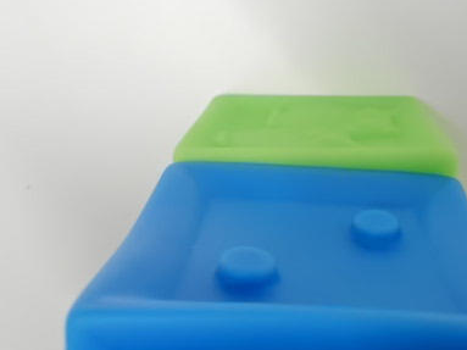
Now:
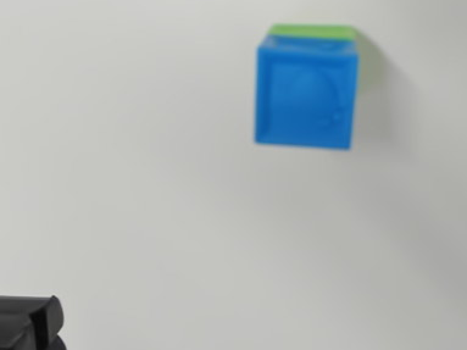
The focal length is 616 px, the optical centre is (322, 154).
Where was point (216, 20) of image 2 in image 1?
[72, 81]
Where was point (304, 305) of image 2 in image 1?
out of view
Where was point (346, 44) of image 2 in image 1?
[448, 217]
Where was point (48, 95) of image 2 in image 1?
out of view
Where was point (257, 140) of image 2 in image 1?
out of view
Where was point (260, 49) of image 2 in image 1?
[64, 319]
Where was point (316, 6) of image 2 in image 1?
[328, 47]
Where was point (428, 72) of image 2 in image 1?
out of view
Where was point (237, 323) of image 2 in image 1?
out of view
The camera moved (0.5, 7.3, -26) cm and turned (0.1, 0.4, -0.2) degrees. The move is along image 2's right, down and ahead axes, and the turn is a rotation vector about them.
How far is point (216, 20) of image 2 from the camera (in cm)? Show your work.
Match in image 1: (72, 81)
Lens distortion: small
Without the rotation = (72, 81) rotated by (-0.1, -0.4, 0.2) degrees = (67, 81)
Shift in x = 67 - 216 = -149 px
Pixels from centre = 67 - 322 = -255 px
Depth = (focal length * move right - pixels from centre * move ahead) / shift = (616 * 0.5 - (-255) * (-26)) / (-149) = (308 - 6630) / (-149) = -6322 / (-149) = 42.4 cm
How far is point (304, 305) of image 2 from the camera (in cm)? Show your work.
Match in image 1: out of view, so can't triangulate
Estimated depth ≈ 48.8 cm
